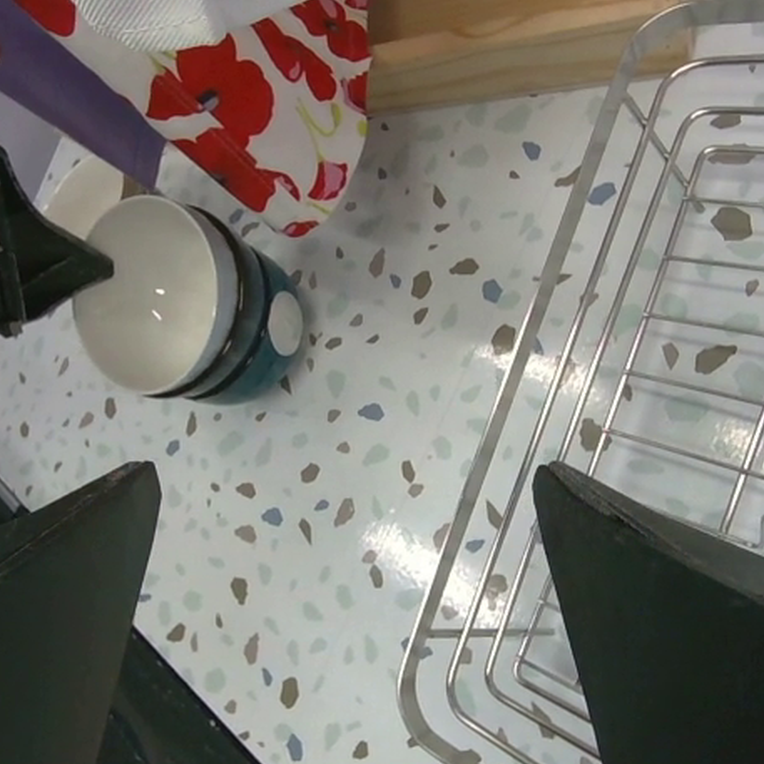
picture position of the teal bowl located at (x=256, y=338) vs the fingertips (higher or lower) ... higher
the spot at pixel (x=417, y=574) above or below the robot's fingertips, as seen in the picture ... below
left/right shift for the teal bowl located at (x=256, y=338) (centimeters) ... 5.6 to the left
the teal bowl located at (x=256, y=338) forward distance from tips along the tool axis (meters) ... 0.206
